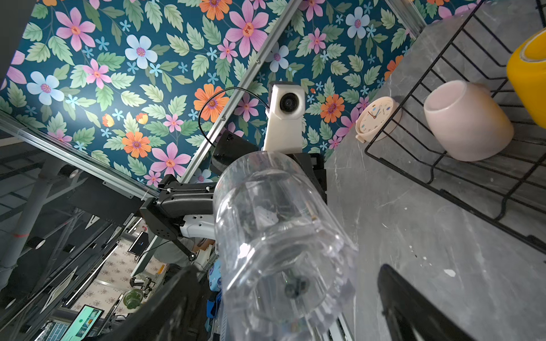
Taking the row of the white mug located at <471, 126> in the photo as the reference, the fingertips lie below it.
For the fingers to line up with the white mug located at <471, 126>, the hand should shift 10.1 in right.
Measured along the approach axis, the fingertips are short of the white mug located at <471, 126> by 7.6 in.
